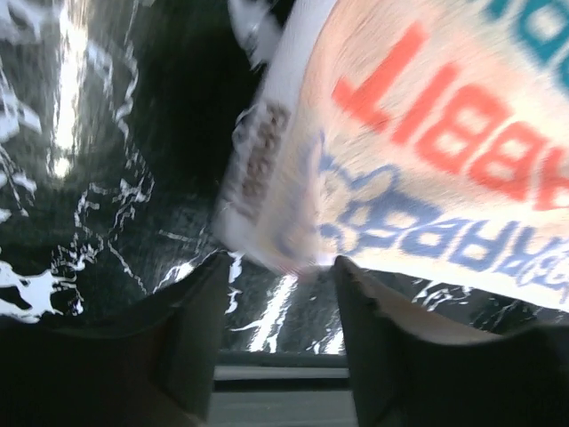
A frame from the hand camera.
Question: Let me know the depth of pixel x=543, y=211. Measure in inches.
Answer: 8.2 in

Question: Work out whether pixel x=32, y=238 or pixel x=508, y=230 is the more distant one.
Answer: pixel x=508, y=230

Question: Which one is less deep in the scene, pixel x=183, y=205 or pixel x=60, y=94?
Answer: pixel x=60, y=94

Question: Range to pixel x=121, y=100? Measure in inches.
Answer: 4.9 in

